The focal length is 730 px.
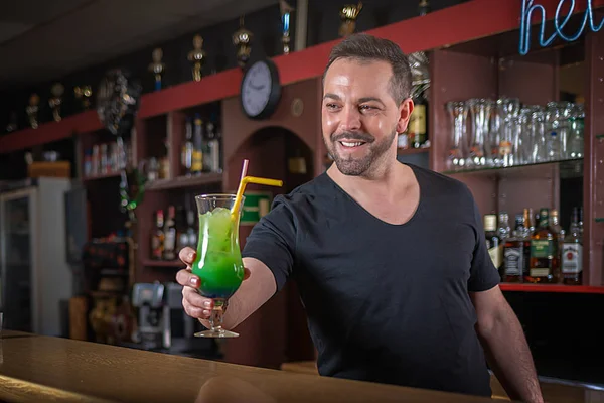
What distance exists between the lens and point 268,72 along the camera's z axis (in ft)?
14.1

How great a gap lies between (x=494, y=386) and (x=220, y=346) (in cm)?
240

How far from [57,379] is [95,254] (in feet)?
17.2

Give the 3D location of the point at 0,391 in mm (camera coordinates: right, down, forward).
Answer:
(-595, 375, 1440)

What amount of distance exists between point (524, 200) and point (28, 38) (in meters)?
4.73

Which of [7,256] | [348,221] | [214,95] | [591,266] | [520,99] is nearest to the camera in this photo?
[348,221]

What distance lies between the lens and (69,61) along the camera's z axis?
7227mm

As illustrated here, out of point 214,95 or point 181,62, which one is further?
point 181,62

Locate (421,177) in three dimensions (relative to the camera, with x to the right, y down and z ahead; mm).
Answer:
(323, -64, 1977)

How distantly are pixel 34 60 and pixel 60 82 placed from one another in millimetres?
717

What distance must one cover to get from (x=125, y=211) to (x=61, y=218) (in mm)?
693

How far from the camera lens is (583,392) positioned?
2.98 metres

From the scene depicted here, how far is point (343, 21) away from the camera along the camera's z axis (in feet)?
13.5

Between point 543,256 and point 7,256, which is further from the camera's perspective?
point 7,256

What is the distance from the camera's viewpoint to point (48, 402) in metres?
1.29

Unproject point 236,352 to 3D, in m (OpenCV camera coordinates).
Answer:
(-0.42, 0.96, 4.64)

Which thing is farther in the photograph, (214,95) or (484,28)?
(214,95)

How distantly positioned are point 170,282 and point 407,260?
4225 mm

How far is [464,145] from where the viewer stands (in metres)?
3.39

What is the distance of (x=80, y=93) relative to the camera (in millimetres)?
7059

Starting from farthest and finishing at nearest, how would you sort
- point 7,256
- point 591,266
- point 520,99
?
point 7,256 → point 520,99 → point 591,266

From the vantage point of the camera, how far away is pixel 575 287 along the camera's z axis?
290cm

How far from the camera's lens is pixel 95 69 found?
7.33m
